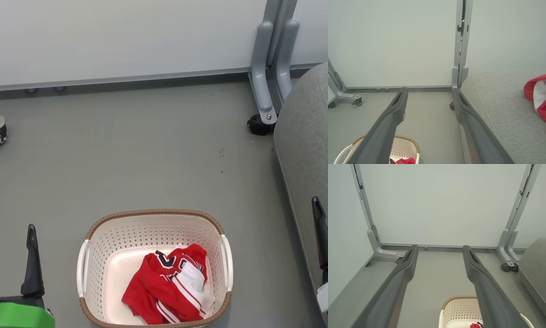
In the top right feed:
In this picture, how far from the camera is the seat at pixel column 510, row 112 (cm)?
That's 30.6 centimetres.

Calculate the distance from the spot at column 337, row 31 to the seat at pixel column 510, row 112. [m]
It comes to 1.018 metres.

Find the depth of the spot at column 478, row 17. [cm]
It's about 64.5 centimetres away.

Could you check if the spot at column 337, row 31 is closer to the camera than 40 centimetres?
no

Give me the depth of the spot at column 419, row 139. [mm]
Close to 604 millimetres.

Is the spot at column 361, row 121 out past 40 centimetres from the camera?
yes

